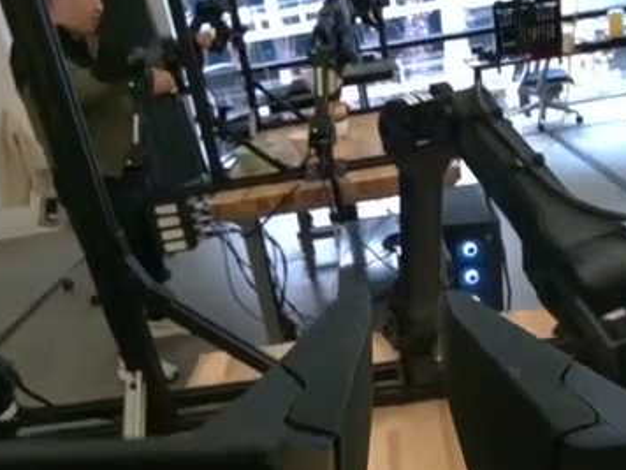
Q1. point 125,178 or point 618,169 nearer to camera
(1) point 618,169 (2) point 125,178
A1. 2

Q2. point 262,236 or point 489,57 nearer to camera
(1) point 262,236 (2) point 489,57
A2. 1

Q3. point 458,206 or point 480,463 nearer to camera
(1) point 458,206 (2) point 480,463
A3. 2

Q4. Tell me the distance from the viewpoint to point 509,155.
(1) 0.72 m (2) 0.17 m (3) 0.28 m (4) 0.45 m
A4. 4

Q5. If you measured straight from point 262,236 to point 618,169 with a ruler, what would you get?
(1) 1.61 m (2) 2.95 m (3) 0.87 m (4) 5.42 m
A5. 2

